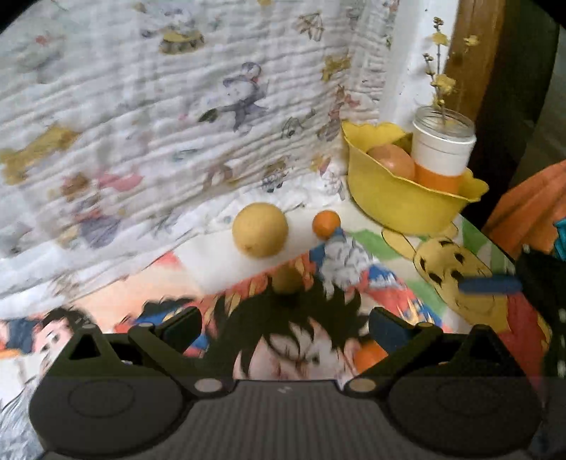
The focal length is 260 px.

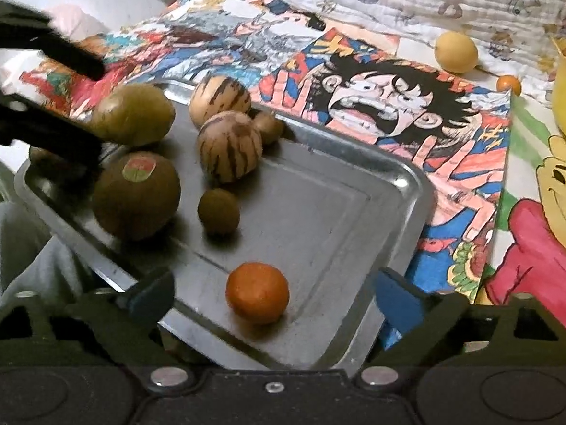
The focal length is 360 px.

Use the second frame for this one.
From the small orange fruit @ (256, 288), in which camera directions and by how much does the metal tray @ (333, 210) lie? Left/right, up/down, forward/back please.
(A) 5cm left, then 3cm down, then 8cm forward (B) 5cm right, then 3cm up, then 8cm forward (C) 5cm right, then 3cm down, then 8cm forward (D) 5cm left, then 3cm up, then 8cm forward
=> B
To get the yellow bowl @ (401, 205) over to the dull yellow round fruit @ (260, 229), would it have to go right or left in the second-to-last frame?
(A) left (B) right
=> A
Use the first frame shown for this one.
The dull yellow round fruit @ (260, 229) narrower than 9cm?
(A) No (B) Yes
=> B
